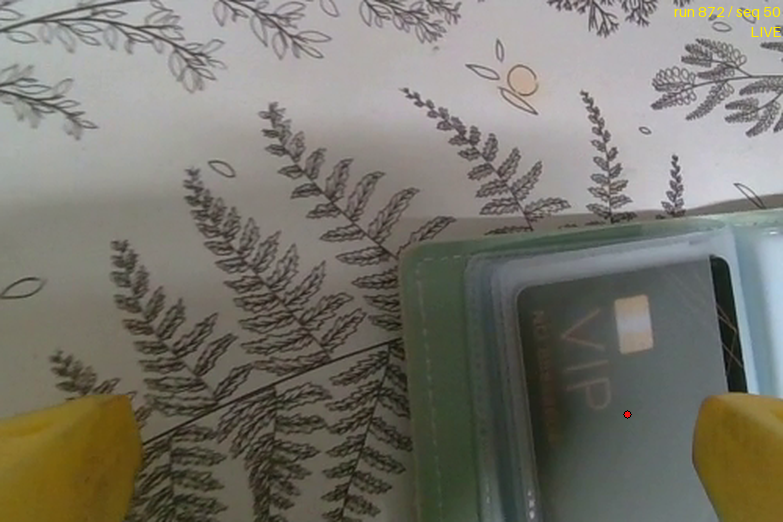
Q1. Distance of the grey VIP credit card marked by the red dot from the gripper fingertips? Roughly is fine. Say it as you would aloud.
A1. five centimetres

